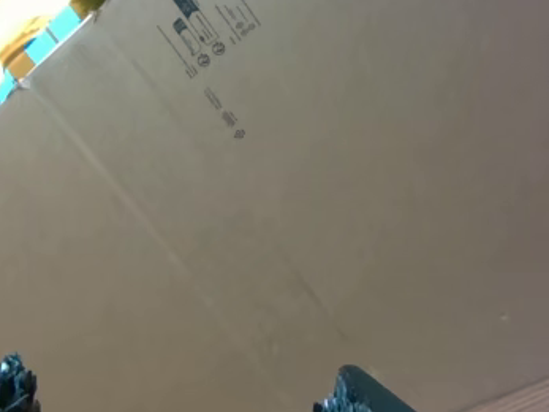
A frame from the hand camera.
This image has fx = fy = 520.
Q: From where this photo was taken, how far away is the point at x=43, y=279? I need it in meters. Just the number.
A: 0.782
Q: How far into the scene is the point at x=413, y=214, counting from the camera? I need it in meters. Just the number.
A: 0.695
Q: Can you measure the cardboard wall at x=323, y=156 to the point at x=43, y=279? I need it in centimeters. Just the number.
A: 48.1
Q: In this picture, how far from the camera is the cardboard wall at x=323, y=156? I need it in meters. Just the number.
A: 0.674
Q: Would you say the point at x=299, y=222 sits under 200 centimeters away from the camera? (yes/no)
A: yes
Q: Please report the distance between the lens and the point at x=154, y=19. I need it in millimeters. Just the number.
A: 619
